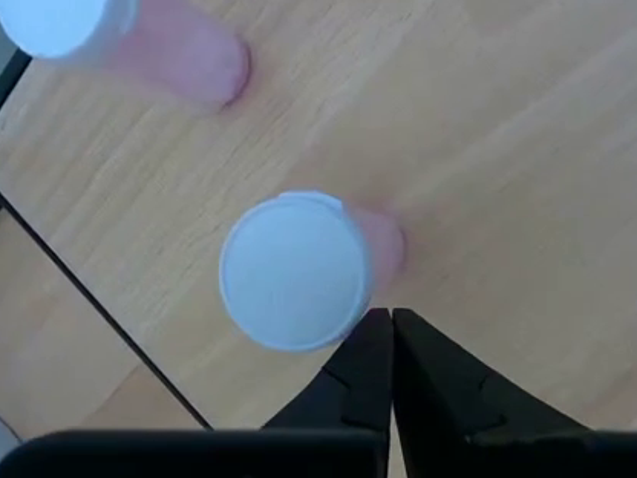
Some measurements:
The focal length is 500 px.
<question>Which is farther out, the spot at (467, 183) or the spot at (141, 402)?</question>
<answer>The spot at (141, 402)</answer>
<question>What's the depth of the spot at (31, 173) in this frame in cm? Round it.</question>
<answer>18 centimetres</answer>
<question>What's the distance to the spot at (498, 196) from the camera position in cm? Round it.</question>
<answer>13 centimetres</answer>
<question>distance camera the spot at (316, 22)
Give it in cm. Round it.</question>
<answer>14 centimetres</answer>
